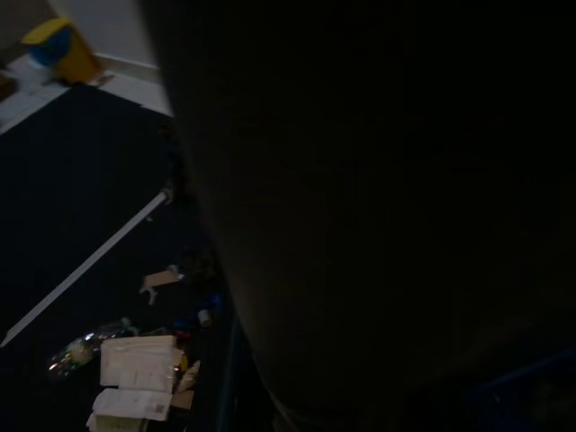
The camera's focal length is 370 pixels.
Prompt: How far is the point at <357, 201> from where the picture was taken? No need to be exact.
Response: About 4 centimetres from the camera.

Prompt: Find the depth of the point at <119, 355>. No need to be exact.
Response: 78 centimetres.

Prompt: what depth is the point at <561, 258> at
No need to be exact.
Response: 4 centimetres or so.

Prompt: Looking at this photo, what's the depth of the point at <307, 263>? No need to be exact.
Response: 5 centimetres.

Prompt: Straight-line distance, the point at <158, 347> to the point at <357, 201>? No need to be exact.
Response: They're about 84 centimetres apart.

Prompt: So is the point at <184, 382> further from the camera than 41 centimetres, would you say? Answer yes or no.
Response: Yes.

